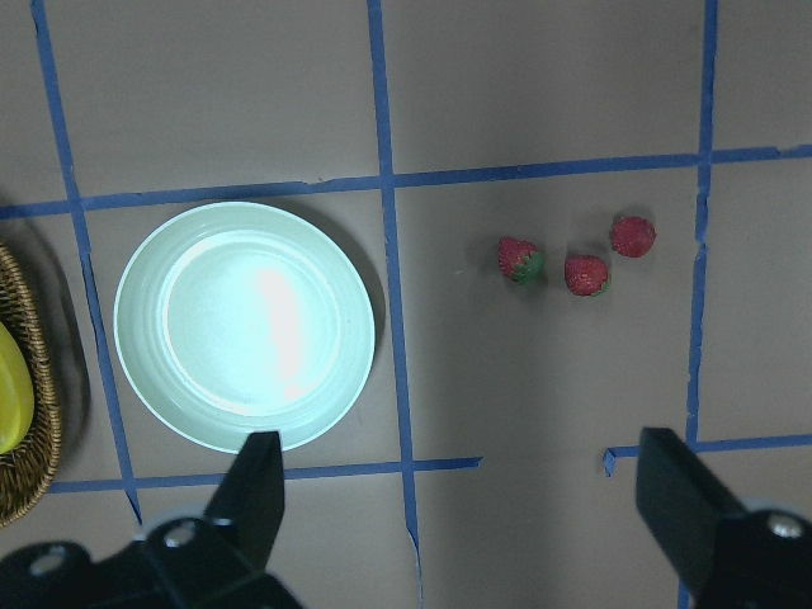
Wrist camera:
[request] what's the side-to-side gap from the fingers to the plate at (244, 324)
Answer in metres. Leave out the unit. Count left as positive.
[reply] 0.154
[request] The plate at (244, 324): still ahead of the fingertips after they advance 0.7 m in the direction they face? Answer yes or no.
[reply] No
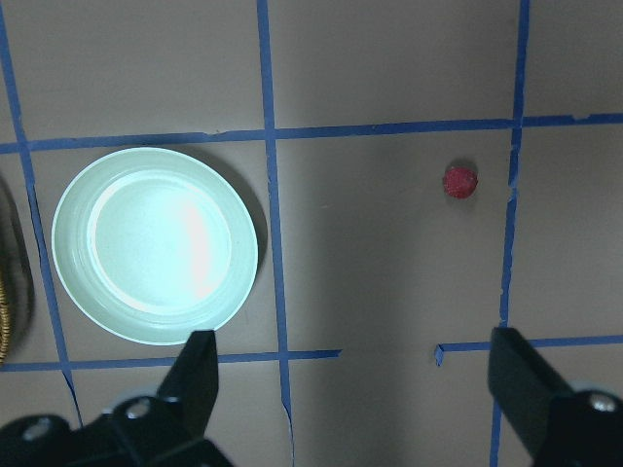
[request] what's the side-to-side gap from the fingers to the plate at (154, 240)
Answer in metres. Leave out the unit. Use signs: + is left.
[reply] 0.185
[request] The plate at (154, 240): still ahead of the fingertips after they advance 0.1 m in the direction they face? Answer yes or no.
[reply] Yes
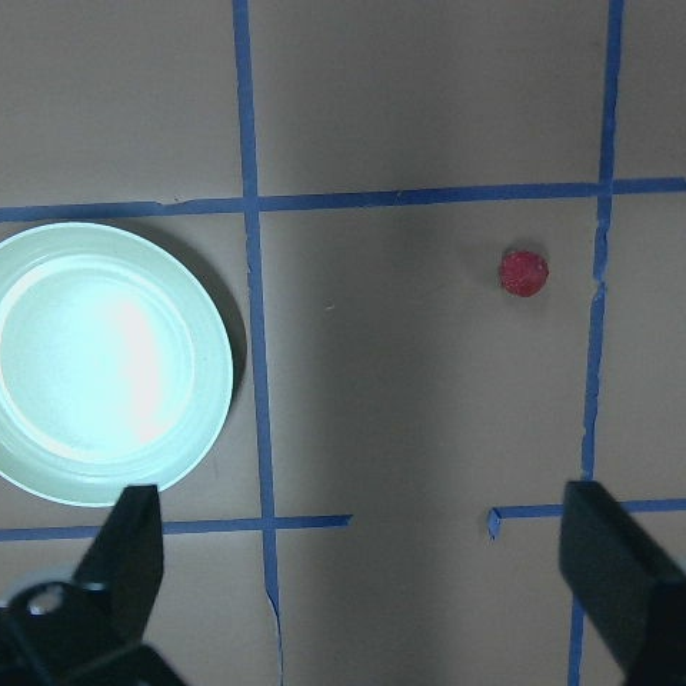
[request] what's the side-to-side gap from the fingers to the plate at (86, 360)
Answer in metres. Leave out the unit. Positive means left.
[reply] 0.177
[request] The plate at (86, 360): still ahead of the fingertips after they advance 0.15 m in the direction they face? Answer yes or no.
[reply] Yes
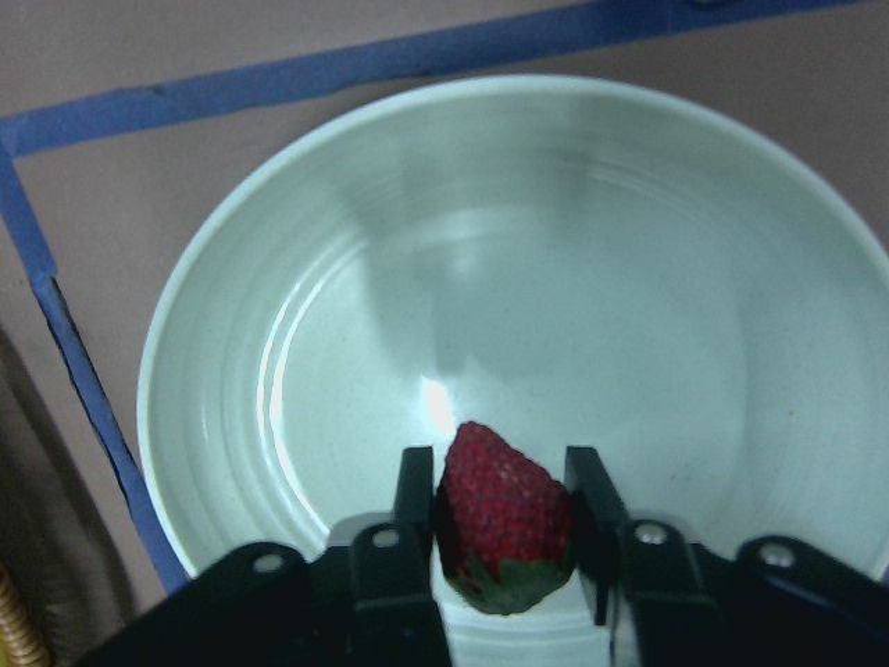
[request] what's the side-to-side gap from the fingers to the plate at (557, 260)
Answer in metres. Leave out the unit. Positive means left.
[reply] -0.014
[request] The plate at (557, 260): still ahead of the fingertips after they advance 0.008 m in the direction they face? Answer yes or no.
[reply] Yes
